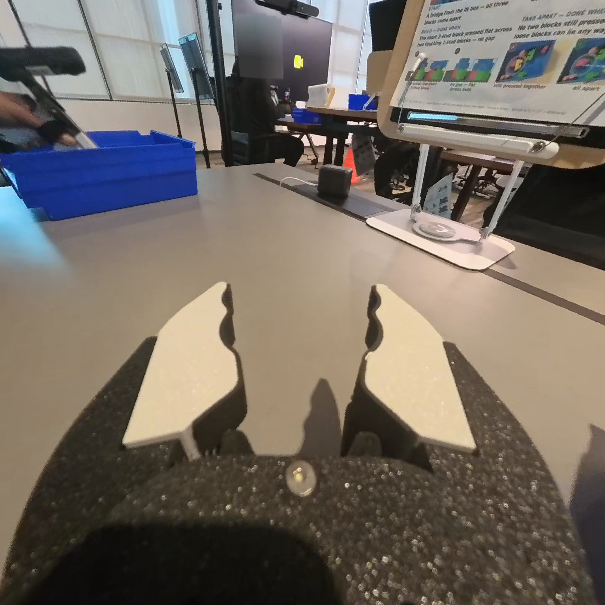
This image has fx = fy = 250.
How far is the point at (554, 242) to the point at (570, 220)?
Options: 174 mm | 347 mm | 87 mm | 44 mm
87 mm

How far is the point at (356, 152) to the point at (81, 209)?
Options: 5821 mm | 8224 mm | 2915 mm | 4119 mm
2915 mm

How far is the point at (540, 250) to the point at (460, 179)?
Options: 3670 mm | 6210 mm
3670 mm

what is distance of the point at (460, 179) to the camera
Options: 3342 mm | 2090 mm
3342 mm

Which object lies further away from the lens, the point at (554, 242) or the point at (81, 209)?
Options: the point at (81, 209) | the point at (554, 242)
the point at (554, 242)

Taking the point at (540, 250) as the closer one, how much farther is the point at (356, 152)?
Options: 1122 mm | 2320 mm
2320 mm

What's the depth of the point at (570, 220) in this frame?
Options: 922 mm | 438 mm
922 mm

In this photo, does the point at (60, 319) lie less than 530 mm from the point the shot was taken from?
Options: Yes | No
Yes

